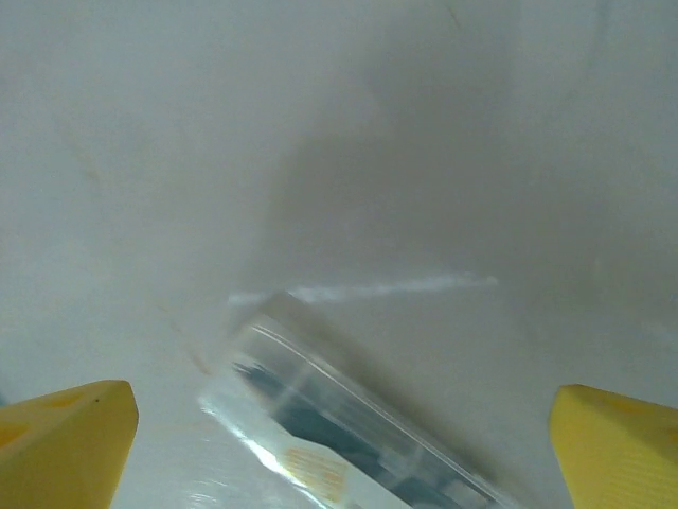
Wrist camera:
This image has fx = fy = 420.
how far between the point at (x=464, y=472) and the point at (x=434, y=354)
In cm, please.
Looks like 4.8 cm.
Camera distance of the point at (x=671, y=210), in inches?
The depth is 3.7 in.
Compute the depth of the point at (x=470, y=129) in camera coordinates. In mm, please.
Roughly 97 mm from the viewpoint.
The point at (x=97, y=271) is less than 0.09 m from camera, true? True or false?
False.
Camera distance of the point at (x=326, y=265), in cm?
12.0 cm or so.
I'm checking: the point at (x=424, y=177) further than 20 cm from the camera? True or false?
False.
